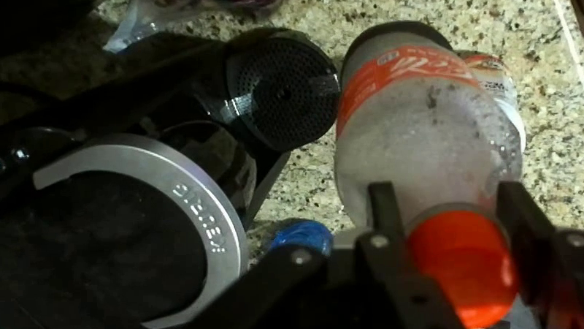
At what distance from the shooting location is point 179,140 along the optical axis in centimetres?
39.1

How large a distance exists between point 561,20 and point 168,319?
43.2 cm

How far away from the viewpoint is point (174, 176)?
1.006 feet

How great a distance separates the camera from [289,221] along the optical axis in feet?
2.252

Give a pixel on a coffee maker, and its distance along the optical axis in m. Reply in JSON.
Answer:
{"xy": [101, 256], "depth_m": 0.345}

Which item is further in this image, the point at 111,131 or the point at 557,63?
the point at 557,63

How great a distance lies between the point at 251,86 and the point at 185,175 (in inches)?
11.44

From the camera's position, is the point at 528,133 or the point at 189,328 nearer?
the point at 189,328

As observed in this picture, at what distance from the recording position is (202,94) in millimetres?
591

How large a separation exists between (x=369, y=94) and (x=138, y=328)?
257mm

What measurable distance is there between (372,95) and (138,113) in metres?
0.279

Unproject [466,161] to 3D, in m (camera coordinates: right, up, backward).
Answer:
(0.056, 0.001, -0.167)

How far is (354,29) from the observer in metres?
0.551

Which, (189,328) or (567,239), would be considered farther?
(567,239)

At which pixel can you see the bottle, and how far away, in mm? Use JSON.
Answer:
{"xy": [427, 130], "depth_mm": 174}

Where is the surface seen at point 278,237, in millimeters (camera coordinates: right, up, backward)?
(-16, -93, -690)

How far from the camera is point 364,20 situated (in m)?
0.544

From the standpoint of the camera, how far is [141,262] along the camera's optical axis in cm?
34.0

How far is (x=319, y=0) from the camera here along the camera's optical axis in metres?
0.550
